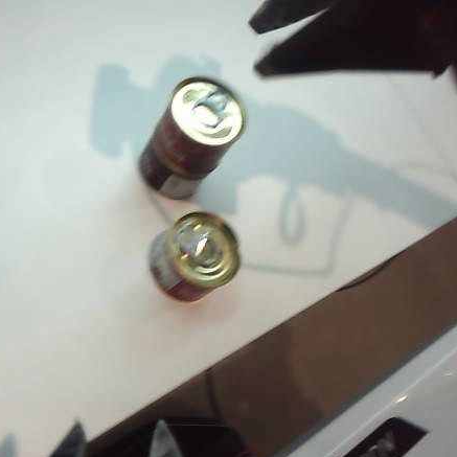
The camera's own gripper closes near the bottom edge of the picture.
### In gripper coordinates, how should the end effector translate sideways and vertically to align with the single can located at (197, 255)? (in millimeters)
28 to the right / 72 down

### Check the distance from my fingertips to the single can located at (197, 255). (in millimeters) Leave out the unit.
219

